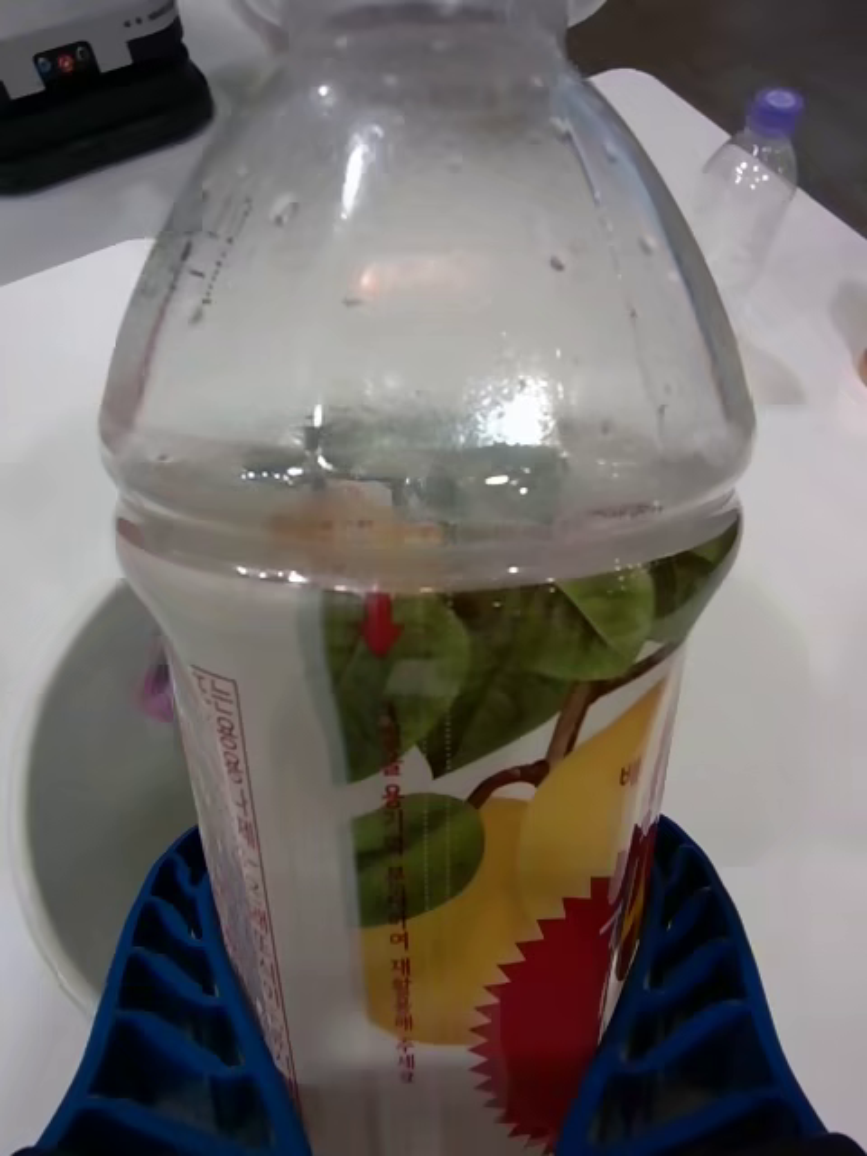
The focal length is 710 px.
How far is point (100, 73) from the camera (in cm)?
183.5
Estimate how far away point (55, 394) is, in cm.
60.2
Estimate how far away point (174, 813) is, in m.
0.323
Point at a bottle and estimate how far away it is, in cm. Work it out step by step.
Location: (745, 194)
Endpoints: (700, 175), (785, 211)
Apparent size = sqrt((785 - 700)**2 + (211 - 175)**2) = 92 px
Actual size ~ 6.6 cm
Depth = focal length * actual size / apparent size = 710 * 6.6 / 92 = 50.9 cm
